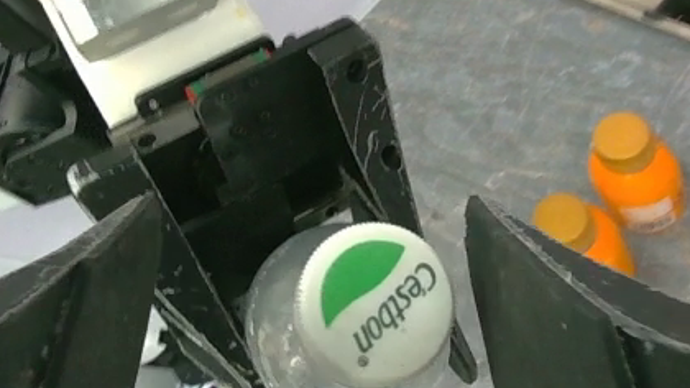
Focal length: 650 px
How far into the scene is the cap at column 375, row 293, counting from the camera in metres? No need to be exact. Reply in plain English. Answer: Relative to the camera, the cap at column 375, row 293 sits at a depth of 0.13 metres.
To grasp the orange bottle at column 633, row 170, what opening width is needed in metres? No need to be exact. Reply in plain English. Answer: The orange bottle at column 633, row 170 is roughly 0.06 metres across.
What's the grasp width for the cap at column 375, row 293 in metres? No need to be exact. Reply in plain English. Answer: The width of the cap at column 375, row 293 is 0.03 metres.
